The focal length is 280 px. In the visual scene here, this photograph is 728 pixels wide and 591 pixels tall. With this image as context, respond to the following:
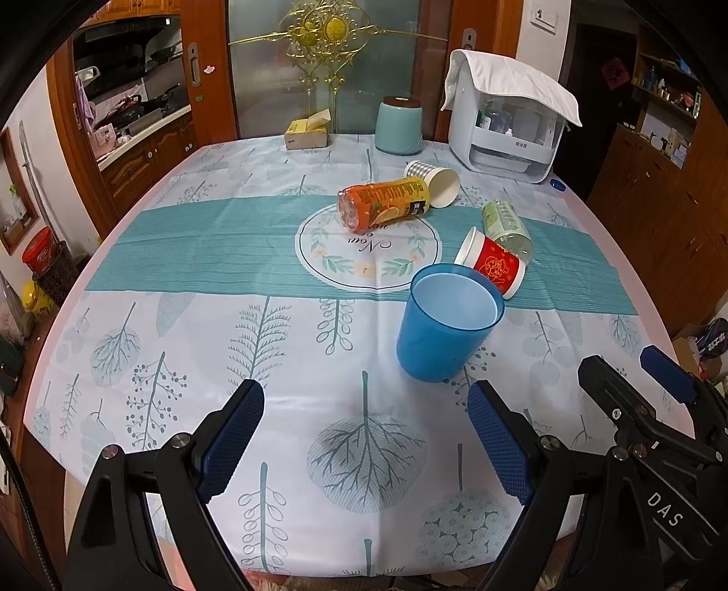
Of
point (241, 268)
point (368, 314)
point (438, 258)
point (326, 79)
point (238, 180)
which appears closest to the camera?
point (368, 314)

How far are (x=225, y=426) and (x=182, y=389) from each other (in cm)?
20.6

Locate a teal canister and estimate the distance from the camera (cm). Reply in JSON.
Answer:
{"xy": [397, 123], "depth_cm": 51.5}

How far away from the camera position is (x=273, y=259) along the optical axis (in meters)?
0.343

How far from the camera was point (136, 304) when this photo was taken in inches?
11.38

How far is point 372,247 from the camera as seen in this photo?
0.363 meters

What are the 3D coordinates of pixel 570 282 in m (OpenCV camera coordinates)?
(0.328, -0.041, 0.350)

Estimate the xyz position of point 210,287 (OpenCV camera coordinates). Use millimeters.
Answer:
(-189, -27, 312)

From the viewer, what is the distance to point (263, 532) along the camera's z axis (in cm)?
16.0

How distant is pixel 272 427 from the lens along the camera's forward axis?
219 millimetres

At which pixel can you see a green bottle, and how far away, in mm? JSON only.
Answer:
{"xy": [506, 225], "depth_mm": 320}

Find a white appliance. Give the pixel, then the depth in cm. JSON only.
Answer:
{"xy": [504, 123], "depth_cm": 45.7}

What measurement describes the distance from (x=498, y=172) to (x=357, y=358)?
0.573 m

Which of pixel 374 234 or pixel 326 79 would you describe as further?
pixel 326 79

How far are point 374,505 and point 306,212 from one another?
0.394 m

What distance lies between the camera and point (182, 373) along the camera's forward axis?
0.240 m

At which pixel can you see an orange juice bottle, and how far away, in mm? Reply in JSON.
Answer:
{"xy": [385, 206], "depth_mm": 356}

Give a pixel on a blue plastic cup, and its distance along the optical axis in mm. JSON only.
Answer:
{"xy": [448, 321], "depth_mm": 184}

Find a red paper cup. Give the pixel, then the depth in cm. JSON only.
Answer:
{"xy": [494, 263], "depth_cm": 28.3}

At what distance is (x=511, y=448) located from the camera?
71 mm

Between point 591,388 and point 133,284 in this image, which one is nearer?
point 591,388

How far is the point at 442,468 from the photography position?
20.2 centimetres

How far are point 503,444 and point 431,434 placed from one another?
0.518ft
